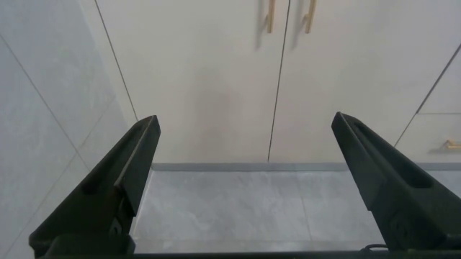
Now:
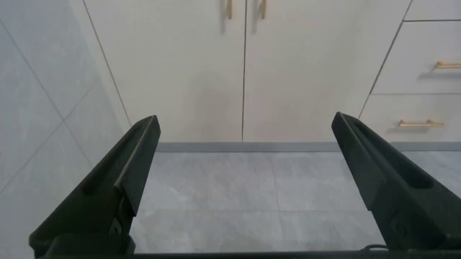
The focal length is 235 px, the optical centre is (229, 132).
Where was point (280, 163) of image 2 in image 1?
[307, 184]
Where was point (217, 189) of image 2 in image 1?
[240, 214]
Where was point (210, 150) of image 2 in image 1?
[231, 169]
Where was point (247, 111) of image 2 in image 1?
[277, 131]
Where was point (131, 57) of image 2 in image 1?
[150, 74]
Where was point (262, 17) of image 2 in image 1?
[306, 31]
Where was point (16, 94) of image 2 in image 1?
[21, 130]
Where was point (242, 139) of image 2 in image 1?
[268, 158]
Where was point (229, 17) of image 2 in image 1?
[269, 31]
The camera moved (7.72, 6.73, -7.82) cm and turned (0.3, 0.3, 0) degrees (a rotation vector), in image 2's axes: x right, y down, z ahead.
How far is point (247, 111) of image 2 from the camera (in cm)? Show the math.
Same point in image 1: (277, 131)
Lens distortion: small
With the camera's turn undone = (277, 131) rotated by (-0.3, -0.3, 0) degrees = (276, 132)
Disparity in x = 276 - 247 = 29 px
Pixels from centre = 276 - 229 = 47 px
Depth = (focal length · move right - pixels from centre · move ahead) / disparity = (235 · 7.72 - 47 · (-7.82)) / 29 = (1814.2 - (-367.54)) / 29 = 2181.74 / 29 = 75.2 cm
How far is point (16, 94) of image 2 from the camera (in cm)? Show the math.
Same point in image 1: (21, 130)
Lens distortion: small
With the camera's turn undone = (21, 130) rotated by (-0.3, -0.3, 0) degrees = (19, 131)
Disparity in y = 131 - 94 = 37 px
Pixels from centre = 131 - 132 = -1 px
Depth = (focal length · move down - pixels from centre · move ahead) / disparity = (235 · 6.73 - (-1) · (-7.82)) / 37 = (1581.55 - 7.82) / 37 = 1573.73 / 37 = 42.5 cm
